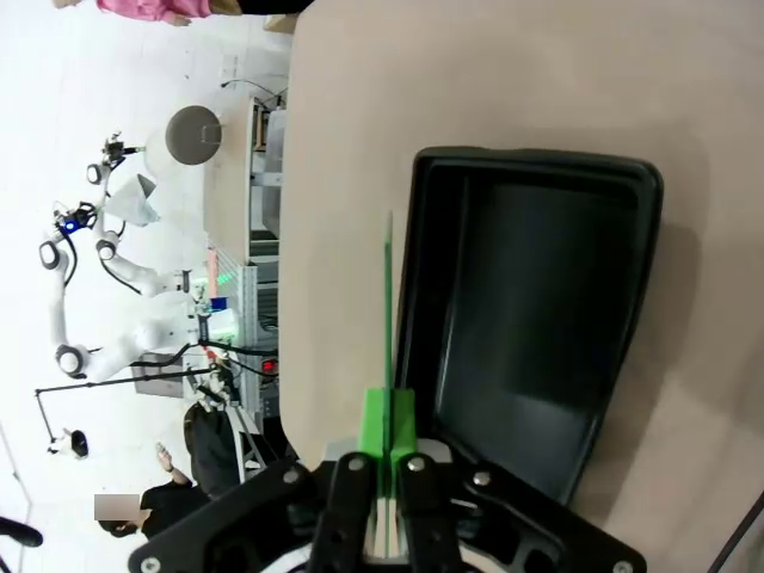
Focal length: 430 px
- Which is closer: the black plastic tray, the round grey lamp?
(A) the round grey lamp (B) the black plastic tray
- (B)
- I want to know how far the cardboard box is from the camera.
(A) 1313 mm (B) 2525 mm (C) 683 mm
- (B)
